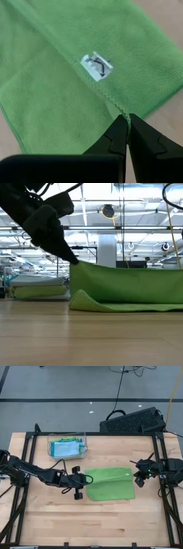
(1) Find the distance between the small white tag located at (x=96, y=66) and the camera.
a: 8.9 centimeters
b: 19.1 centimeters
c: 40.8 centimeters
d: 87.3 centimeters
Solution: b
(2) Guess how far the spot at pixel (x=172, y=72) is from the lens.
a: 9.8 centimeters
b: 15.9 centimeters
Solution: b
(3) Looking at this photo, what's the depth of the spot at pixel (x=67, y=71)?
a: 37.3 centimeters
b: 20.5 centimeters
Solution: b
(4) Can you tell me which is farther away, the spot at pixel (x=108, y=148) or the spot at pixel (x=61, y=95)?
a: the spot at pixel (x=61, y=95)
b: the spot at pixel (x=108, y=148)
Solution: a
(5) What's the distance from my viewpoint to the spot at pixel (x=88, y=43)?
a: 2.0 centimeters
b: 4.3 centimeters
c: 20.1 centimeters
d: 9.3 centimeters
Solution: c
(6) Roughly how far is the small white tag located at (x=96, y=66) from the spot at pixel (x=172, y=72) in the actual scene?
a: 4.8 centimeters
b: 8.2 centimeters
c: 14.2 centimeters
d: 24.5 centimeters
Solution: b
